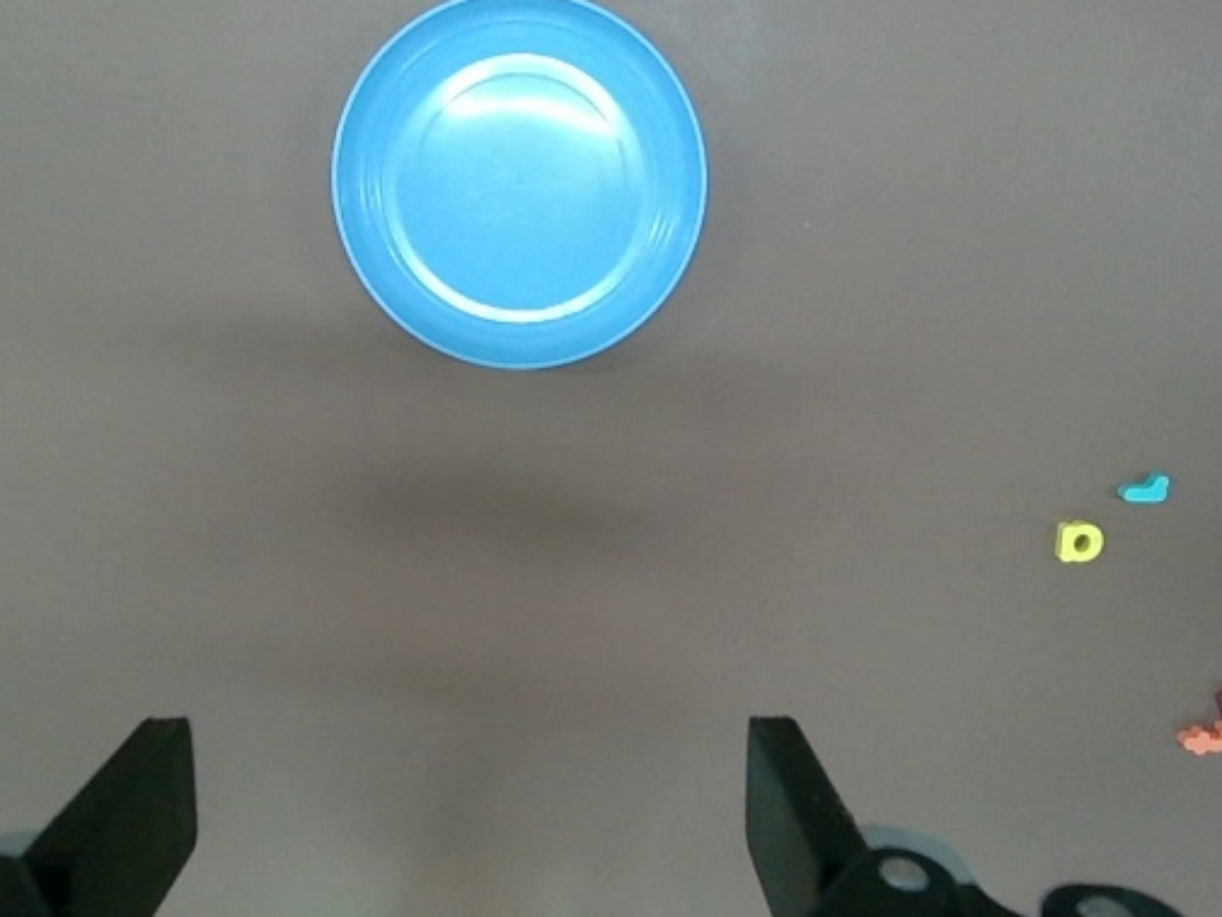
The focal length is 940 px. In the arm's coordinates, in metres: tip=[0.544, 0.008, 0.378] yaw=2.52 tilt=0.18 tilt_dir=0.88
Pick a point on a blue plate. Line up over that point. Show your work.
Blue plate: pixel (521, 182)
Going straight down, the gripper lands at: (520, 318)
Gap right in the picture ≈ 0.002 m
Gap up in the picture ≈ 0.074 m
Picture right, in the arm's axes = (cos(yaw), sin(yaw)) = (cos(2.52), sin(2.52)) = (-0.813, 0.582)
Picture up, in the arm's axes = (-sin(yaw), cos(yaw)) = (-0.582, -0.813)
Move = gap right * picture right + gap up * picture up = 0.002 * (-0.813, 0.582) + 0.074 * (-0.582, -0.813) = (-0.045, -0.059) m
New position = tip + move = (0.544, 0.008) + (-0.045, -0.059) = (0.499, -0.051) m
Distance to move = sqrt((-0.045)^2 + (-0.059)^2) = 0.074 m
Lined up before the move (within 0.02 m)? 0.074 >= 0.02, so no
